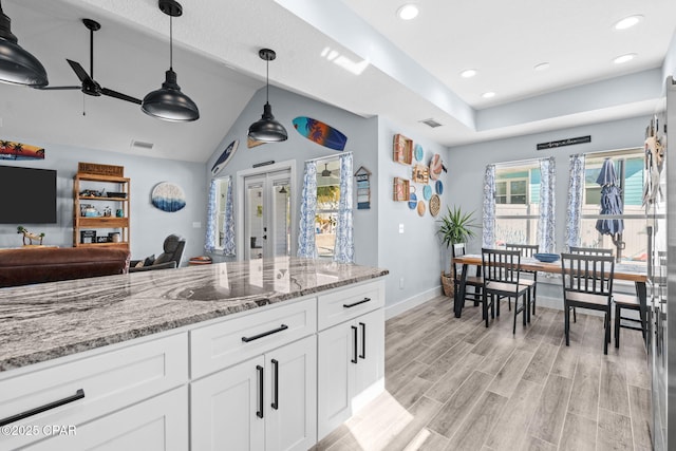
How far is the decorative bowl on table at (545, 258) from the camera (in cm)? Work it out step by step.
Edge pixels: (534, 257), (559, 257)
Actual size ≈ 30.5 cm
Apparent size = 559 - 534 = 25 px
Focal length ≈ 310 px
Distance from the camera = focal length × actual size / apparent size = 310 × 30.5 / 25 = 378.2 cm
